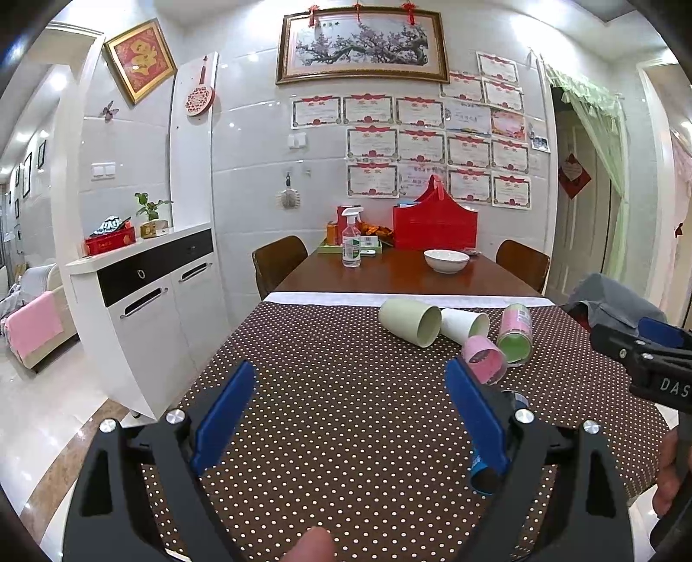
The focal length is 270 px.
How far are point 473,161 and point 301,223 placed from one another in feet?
3.45

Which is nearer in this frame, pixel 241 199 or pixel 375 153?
pixel 375 153

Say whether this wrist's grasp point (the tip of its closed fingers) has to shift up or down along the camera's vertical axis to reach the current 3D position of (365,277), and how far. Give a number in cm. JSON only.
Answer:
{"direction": "up", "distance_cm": 7.5}

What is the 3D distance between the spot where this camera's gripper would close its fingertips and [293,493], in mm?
202

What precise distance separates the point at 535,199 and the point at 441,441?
161.4cm

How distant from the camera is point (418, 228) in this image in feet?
4.04

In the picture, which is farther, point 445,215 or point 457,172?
point 457,172

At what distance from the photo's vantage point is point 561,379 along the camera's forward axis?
1.099 feet

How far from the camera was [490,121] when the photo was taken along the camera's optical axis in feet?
3.76

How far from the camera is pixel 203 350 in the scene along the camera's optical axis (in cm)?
142.3

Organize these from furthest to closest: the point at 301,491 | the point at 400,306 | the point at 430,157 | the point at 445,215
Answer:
the point at 430,157, the point at 445,215, the point at 400,306, the point at 301,491

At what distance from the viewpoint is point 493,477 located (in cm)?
19.2

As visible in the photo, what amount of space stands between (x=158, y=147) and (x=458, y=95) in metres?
1.87

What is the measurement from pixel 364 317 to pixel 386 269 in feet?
1.32

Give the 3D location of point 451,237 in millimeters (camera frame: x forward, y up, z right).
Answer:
(1220, 255, 506)

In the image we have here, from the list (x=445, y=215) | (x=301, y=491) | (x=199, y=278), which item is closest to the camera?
(x=301, y=491)

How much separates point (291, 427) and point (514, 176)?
1646 millimetres

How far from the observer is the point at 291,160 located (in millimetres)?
1349

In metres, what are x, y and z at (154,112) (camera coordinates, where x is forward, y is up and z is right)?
(1.075, 1.141, -1.242)

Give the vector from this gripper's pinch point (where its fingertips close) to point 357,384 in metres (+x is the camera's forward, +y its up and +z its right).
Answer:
(0.256, -0.110, 0.015)

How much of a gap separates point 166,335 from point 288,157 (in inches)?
45.66

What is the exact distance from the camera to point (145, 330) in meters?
0.95

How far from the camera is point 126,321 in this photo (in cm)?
82.8

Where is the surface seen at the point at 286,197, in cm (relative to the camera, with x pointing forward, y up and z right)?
(142.7, 52.5, -34.9)

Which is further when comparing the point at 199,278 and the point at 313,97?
the point at 199,278

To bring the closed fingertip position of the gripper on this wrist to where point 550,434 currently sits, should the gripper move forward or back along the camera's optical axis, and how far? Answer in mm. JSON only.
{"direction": "back", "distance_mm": 75}

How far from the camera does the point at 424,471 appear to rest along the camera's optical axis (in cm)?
23.5
